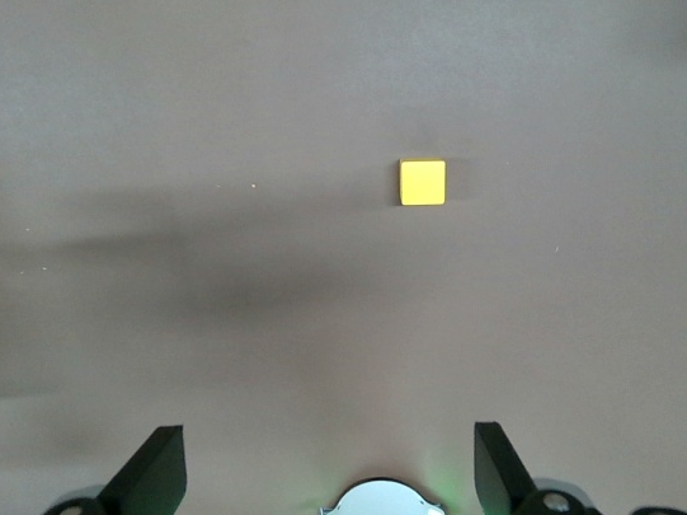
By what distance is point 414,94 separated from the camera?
0.571 m

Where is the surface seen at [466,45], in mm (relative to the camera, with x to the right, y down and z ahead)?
(140, -242, 550)

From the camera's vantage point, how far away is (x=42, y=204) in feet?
2.127

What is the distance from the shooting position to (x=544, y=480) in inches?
28.01

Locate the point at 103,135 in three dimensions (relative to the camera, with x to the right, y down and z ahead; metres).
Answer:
(-0.297, -0.151, 0.616)

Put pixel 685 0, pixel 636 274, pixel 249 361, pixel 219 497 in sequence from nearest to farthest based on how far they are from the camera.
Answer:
pixel 685 0
pixel 636 274
pixel 249 361
pixel 219 497

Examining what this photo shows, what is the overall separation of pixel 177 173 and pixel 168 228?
7.3cm

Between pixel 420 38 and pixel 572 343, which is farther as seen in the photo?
pixel 572 343

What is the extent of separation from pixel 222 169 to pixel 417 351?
348mm

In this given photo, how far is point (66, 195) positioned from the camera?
2.108 ft

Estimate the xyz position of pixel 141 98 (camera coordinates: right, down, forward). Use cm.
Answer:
(-24.3, -19.2, 59.8)

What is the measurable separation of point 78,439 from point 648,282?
0.840 m

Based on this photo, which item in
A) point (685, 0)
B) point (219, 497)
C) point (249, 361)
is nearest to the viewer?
point (685, 0)

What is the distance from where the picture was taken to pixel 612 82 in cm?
54.7

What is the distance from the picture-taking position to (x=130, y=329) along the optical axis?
692 millimetres

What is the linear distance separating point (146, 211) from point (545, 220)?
0.506 metres

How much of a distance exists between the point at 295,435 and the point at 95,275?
0.357m

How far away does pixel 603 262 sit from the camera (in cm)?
61.0

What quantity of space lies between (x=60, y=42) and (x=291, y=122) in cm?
28.8

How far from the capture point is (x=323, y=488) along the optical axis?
0.746 m

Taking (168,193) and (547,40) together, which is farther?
(168,193)

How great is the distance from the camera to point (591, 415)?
0.674 meters

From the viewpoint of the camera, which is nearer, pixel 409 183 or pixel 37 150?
pixel 409 183
